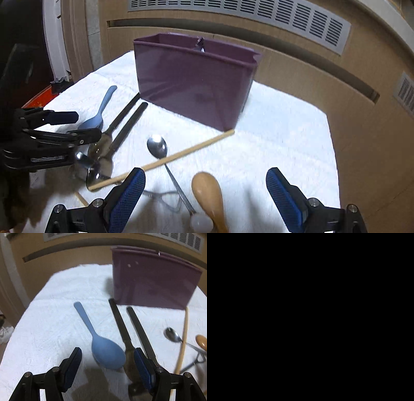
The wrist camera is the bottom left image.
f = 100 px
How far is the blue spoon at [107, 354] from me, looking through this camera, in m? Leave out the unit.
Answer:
0.13
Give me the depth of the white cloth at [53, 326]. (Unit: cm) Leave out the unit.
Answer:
17
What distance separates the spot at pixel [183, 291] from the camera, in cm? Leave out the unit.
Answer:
15
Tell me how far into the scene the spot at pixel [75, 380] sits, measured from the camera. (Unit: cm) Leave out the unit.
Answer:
11
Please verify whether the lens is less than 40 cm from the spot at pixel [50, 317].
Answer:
yes
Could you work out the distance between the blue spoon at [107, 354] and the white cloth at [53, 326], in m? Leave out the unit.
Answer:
0.11
